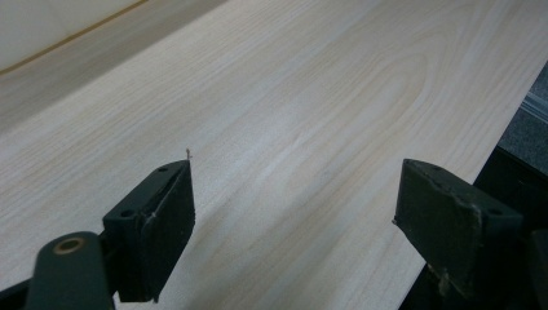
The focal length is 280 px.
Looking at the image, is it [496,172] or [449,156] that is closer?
[449,156]

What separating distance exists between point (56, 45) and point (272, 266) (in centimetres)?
15.6

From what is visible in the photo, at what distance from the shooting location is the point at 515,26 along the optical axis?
202mm

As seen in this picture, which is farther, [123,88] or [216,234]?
[123,88]

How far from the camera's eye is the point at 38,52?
0.142 metres

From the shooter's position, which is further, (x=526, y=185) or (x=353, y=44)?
(x=526, y=185)

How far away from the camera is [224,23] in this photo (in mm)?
169

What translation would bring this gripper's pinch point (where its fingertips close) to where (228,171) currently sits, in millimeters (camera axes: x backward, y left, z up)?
(-15, 31, -1)

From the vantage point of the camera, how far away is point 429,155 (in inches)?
5.64

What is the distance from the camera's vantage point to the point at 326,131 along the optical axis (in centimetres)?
14.3

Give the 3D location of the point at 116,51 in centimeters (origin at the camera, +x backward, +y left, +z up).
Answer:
(-15.2, 8.5, 5.7)

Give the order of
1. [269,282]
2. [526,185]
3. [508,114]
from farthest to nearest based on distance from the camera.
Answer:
1. [526,185]
2. [508,114]
3. [269,282]

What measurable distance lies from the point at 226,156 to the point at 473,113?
0.143m

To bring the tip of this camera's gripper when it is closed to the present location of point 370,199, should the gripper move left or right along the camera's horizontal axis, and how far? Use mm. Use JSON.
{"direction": "right", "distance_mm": 34}

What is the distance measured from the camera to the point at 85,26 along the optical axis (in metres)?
0.150

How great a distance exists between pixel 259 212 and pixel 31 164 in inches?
3.96

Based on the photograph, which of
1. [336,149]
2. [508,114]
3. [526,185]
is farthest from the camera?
[526,185]

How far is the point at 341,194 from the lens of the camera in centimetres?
12.8

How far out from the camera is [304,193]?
0.414 ft

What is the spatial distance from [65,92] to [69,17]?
1.52 inches

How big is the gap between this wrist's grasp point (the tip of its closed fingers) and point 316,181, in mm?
20

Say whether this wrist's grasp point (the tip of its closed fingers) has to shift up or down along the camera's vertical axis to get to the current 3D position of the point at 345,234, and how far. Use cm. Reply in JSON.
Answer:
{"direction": "down", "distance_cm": 2.8}

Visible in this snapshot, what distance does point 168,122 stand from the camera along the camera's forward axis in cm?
13.6

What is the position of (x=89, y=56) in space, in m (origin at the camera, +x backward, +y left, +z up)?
(-0.149, 0.098, 0.053)

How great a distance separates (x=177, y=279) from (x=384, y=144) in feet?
0.373

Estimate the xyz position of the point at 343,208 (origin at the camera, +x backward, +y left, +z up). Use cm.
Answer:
(-12.5, -3.1, -2.4)

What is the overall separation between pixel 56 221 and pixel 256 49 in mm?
128
